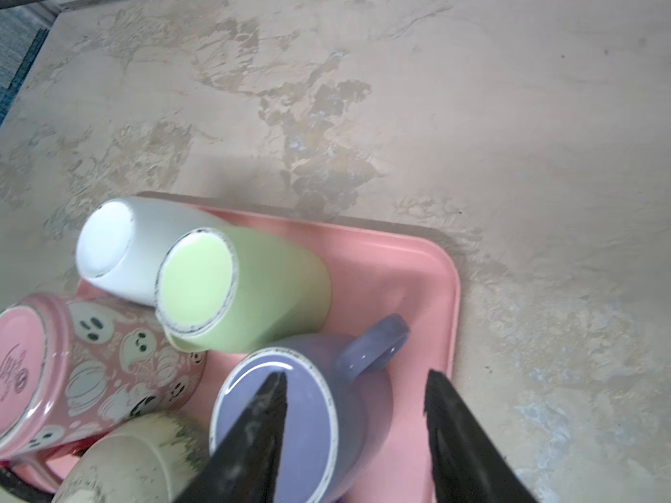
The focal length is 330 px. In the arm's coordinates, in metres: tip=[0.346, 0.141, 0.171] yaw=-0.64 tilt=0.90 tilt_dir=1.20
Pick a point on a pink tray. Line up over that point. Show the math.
Pink tray: pixel (395, 273)
Going straight down, the gripper lands at: (422, 370)
Gap right in the picture ≈ -0.016 m
Gap up in the picture ≈ 0.064 m
Picture right, in the arm's axes = (cos(yaw), sin(yaw)) = (cos(-0.64), sin(-0.64)) = (0.802, -0.597)
Picture up, in the arm's axes = (-sin(yaw), cos(yaw)) = (0.597, 0.802)
Move = gap right * picture right + gap up * picture up = -0.016 * (0.802, -0.597) + 0.064 * (0.597, 0.802) = (0.025, 0.061) m
New position = tip + move = (0.346, 0.141) + (0.025, 0.061) = (0.371, 0.202) m
Length of the move = sqrt(0.025^2 + 0.061^2) = 0.066 m
Lined up before moving (within 0.02 m)? 0.066 >= 0.02, so no
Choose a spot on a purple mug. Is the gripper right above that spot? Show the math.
Purple mug: pixel (340, 396)
Going straight down, the gripper lands at: (422, 370)
Gap right in the picture ≈ -0.030 m
Gap up in the picture ≈ -0.008 m
Picture right, in the arm's axes = (cos(yaw), sin(yaw)) = (cos(-0.64), sin(-0.64)) = (0.802, -0.597)
Picture up, in the arm's axes = (-sin(yaw), cos(yaw)) = (0.597, 0.802)
Move = gap right * picture right + gap up * picture up = -0.030 * (0.802, -0.597) + (-0.008) * (0.597, 0.802) = (-0.029, 0.011) m
New position = tip + move = (0.346, 0.141) + (-0.029, 0.011) = (0.317, 0.152) m
Length of the move = sqrt((-0.029)^2 + 0.011^2) = 0.031 m
Lined up (within 0.02 m)? 0.031 >= 0.02, so no
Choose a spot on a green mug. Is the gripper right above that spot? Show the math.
Green mug: pixel (244, 291)
Going straight down, the gripper lands at: (422, 370)
Gap right in the picture ≈ -0.078 m
Gap up in the picture ≈ 0.039 m
Picture right, in the arm's axes = (cos(yaw), sin(yaw)) = (cos(-0.64), sin(-0.64)) = (0.802, -0.597)
Picture up, in the arm's axes = (-sin(yaw), cos(yaw)) = (0.597, 0.802)
Move = gap right * picture right + gap up * picture up = -0.078 * (0.802, -0.597) + 0.039 * (0.597, 0.802) = (-0.039, 0.078) m
New position = tip + move = (0.346, 0.141) + (-0.039, 0.078) = (0.307, 0.219) m
Length of the move = sqrt((-0.039)^2 + 0.078^2) = 0.087 m
Lined up (within 0.02 m)? 0.087 >= 0.02, so no
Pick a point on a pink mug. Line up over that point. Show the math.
Pink mug: pixel (74, 365)
Going straight down, the gripper lands at: (422, 370)
Gap right in the picture ≈ -0.185 m
Gap up in the picture ≈ 0.004 m
Picture right, in the arm's axes = (cos(yaw), sin(yaw)) = (cos(-0.64), sin(-0.64)) = (0.802, -0.597)
Picture up, in the arm's axes = (-sin(yaw), cos(yaw)) = (0.597, 0.802)
Move = gap right * picture right + gap up * picture up = -0.185 * (0.802, -0.597) + 0.004 * (0.597, 0.802) = (-0.146, 0.114) m
New position = tip + move = (0.346, 0.141) + (-0.146, 0.114) = (0.200, 0.255) m
Length of the move = sqrt((-0.146)^2 + 0.114^2) = 0.185 m
Lined up before moving (within 0.02 m)? 0.185 >= 0.02, so no
